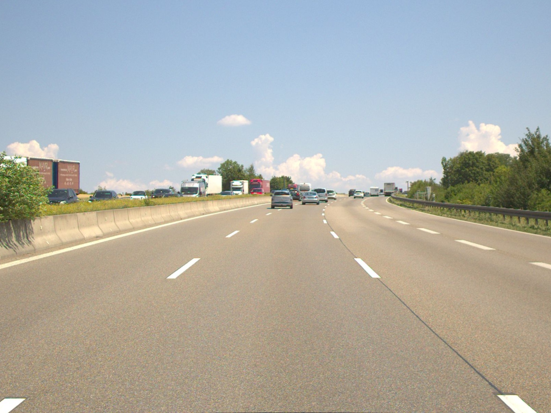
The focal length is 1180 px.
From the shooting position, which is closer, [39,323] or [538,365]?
[538,365]

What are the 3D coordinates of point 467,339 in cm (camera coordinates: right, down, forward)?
(199, 137, 1224)

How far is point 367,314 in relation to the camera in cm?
1458

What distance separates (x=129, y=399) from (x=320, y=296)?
853 centimetres

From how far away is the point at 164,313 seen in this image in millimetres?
14495

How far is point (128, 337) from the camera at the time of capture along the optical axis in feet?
40.0

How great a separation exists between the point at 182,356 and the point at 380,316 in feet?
13.5

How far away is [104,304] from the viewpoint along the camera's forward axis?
15.4 meters

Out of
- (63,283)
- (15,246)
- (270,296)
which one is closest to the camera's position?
(270,296)

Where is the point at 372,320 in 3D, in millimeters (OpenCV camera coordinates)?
(1143, 1337, 13876)

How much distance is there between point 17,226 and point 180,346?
639 inches

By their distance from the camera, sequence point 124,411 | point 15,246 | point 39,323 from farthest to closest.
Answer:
point 15,246 → point 39,323 → point 124,411

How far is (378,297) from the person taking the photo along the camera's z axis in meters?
16.8

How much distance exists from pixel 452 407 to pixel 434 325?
16.7ft

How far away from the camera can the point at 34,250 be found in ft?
89.8

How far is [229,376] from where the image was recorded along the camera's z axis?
9.69m

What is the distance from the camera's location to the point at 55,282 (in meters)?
19.1

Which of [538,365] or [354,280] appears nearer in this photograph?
[538,365]

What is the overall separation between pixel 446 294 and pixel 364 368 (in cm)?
749

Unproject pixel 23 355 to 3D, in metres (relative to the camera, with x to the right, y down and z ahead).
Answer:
(-2.31, 1.36, 10.82)

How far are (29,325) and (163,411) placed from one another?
5.36 m

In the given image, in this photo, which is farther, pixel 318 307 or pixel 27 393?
pixel 318 307

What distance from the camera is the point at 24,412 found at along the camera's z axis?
26.3 ft
